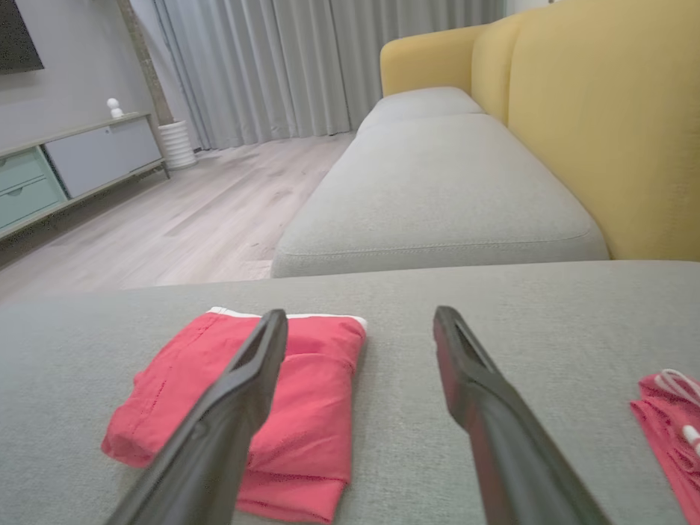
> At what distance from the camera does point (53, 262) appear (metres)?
1.745
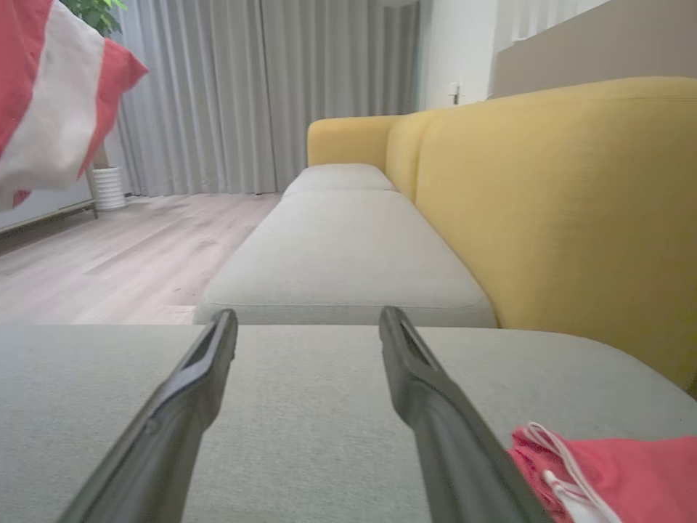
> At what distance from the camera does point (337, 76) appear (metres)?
3.424
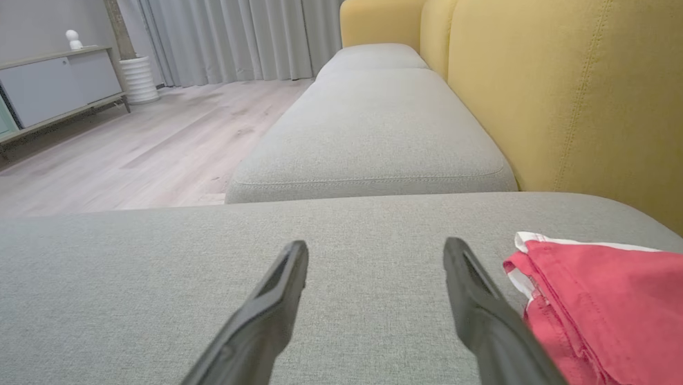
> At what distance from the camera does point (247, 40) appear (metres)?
3.592
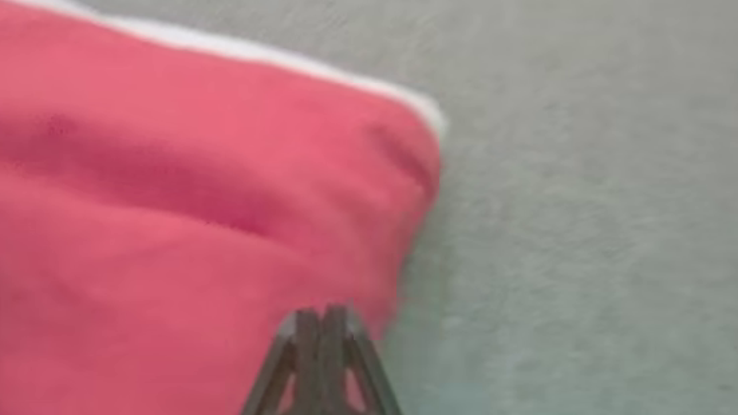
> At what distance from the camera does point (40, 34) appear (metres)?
0.157
